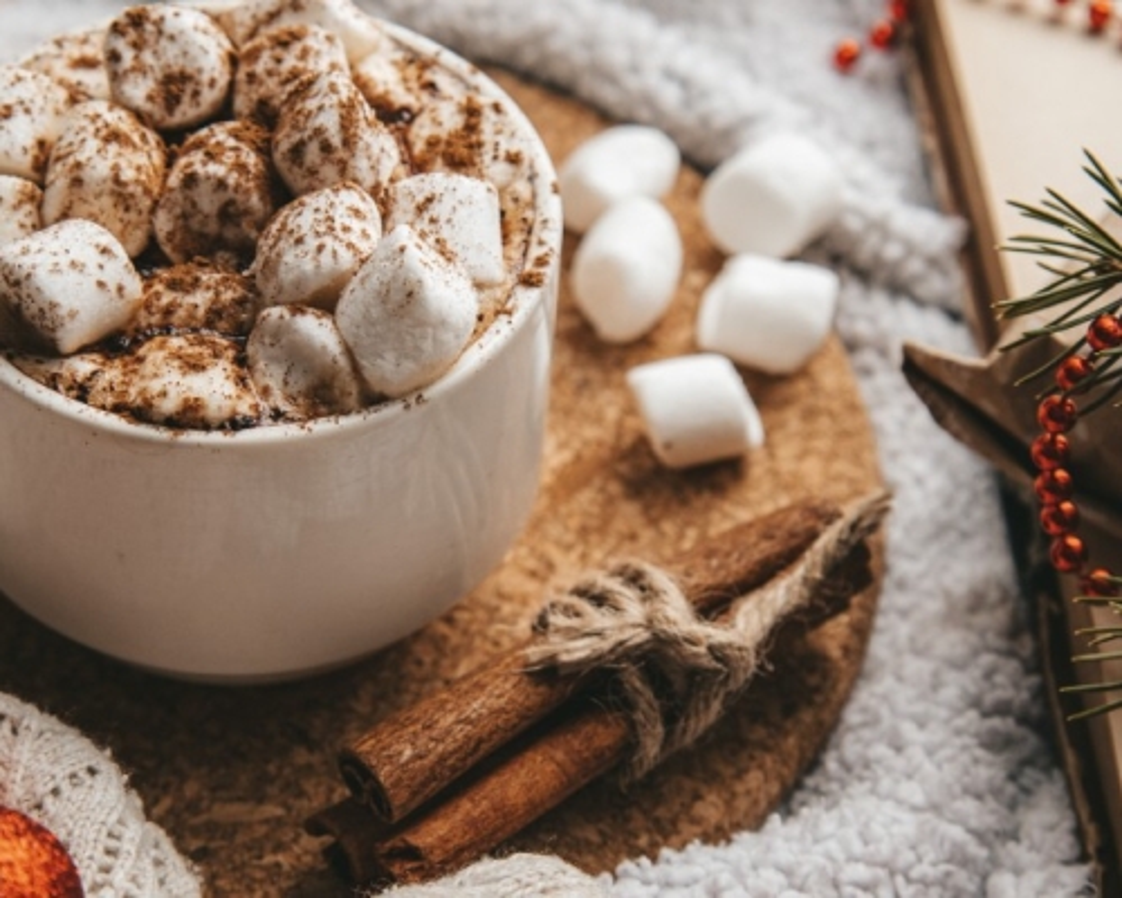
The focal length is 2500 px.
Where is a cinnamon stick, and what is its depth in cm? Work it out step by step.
Location: (528, 773)
Endpoints: (357, 881), (869, 575)
Size in the image = sqrt((869 - 357)^2 + (881 - 575)^2) = 596 px
Real size: about 8.2 cm
Depth = focal length * real size / size in the image = 2500 * 8.2 / 596 = 34.4 cm
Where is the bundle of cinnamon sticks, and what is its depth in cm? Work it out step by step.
Location: (539, 721)
Endpoints: (328, 856), (840, 515)
Size in the image = sqrt((840 - 328)^2 + (856 - 515)^2) = 615 px
Real size: about 8.5 cm
Depth = focal length * real size / size in the image = 2500 * 8.5 / 615 = 34.6 cm
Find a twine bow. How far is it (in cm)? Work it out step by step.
Location: (676, 638)
Endpoints: (532, 665), (887, 508)
Size in the image = sqrt((887 - 532)^2 + (665 - 508)^2) = 388 px
Real size: about 5.5 cm
Depth = focal length * real size / size in the image = 2500 * 5.5 / 388 = 35.4 cm
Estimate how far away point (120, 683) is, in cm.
36.2
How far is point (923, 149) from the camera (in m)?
0.474
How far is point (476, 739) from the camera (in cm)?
34.4
